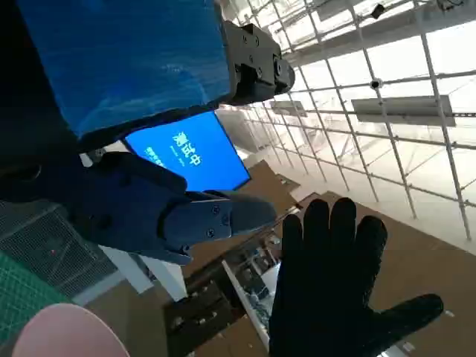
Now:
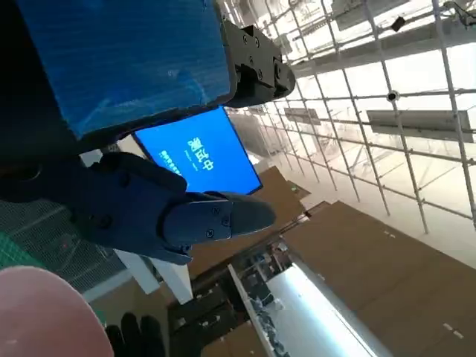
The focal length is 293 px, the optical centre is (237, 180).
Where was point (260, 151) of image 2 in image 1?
[248, 146]
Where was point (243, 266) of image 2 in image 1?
[237, 261]
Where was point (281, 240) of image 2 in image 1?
[273, 233]
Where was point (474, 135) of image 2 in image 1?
[456, 119]
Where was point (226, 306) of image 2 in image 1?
[222, 302]
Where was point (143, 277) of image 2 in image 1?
[136, 277]
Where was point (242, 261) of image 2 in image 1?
[235, 256]
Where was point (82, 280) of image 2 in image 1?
[72, 284]
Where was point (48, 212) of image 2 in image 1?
[33, 217]
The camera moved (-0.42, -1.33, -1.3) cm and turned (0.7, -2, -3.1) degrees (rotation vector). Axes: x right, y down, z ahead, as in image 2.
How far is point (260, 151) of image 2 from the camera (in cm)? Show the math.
In image 1: (248, 146)
Lens distortion: small
With the camera's turn undone = (248, 146) rotated by (-0.7, 2, 3.1) degrees = (260, 150)
Shift in y = 150 - 151 = -1 px, too small to triangulate
Estimated depth ~ 571.6 cm
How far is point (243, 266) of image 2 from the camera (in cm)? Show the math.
In image 1: (237, 261)
Lens distortion: small
With the camera's turn undone = (237, 261) rotated by (-0.7, 2, 3.1) degrees = (243, 265)
Shift in y = 265 - 266 = -1 px, too small to triangulate
Estimated depth ~ 345.7 cm
